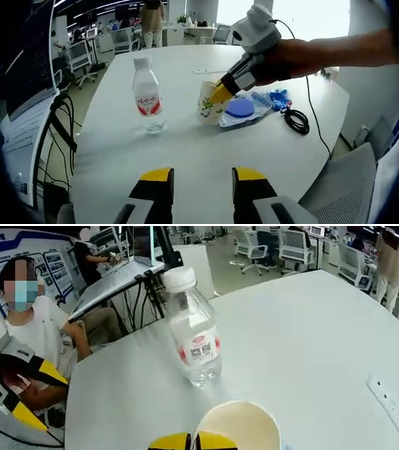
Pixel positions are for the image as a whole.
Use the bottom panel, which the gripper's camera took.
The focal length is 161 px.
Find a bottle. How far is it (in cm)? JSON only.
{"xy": [192, 338], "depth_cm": 17.0}
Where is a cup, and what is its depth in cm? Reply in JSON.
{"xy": [243, 430], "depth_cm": 11.2}
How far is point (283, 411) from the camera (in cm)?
18.9
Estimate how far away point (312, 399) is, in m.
0.184
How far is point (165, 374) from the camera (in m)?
0.289
